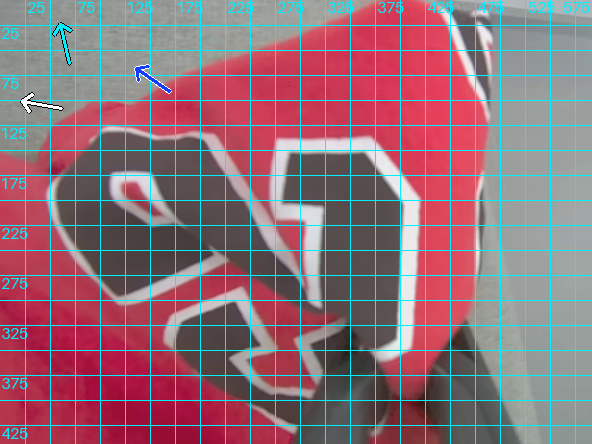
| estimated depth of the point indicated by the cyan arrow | 28.4 centimetres |
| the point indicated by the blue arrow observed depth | 27.6 centimetres |
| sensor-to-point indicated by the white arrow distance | 26.0 centimetres |
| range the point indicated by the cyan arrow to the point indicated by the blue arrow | 5.2 centimetres |
